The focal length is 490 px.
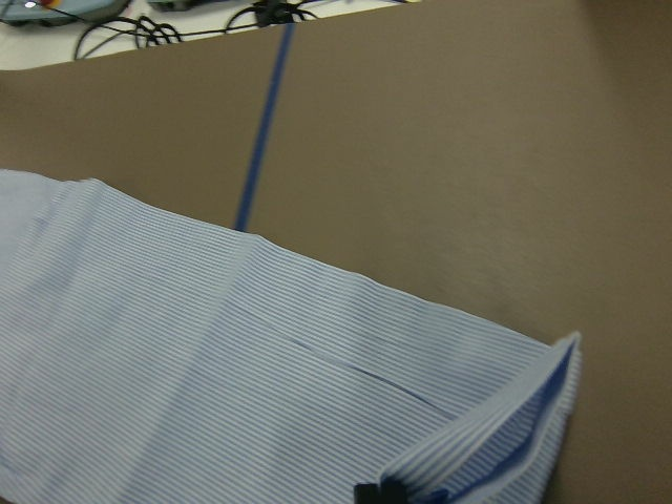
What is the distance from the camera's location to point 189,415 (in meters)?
0.260

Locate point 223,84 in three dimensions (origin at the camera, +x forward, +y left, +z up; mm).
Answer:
(416, 98, 142)

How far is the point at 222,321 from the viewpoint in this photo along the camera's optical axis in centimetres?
28.6

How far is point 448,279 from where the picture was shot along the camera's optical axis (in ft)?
0.879

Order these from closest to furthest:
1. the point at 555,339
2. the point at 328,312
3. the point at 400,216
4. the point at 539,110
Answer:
the point at 555,339 → the point at 328,312 → the point at 400,216 → the point at 539,110

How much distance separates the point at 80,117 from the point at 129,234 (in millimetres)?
169

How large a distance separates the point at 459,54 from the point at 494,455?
0.935 feet

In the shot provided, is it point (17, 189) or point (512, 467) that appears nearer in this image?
point (512, 467)

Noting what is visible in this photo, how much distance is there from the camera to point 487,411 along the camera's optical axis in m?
0.189

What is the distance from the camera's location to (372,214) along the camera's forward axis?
304 mm

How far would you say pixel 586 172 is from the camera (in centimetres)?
28.5

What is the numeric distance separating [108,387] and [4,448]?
6.6 centimetres

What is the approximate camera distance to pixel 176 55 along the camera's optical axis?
1.506ft

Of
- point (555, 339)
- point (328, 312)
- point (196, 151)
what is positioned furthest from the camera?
point (196, 151)

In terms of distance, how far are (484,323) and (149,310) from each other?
20.0 centimetres

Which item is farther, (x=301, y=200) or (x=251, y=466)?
(x=301, y=200)

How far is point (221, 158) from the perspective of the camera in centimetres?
36.6

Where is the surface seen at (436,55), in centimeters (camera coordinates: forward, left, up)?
(37.3, -7.6, 15.0)

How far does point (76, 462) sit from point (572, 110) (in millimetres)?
360

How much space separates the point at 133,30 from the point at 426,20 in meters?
0.499

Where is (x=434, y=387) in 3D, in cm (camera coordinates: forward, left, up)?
(23.8, -4.8, -6.7)

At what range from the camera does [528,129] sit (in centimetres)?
31.3

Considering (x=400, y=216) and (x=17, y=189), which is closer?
(x=400, y=216)
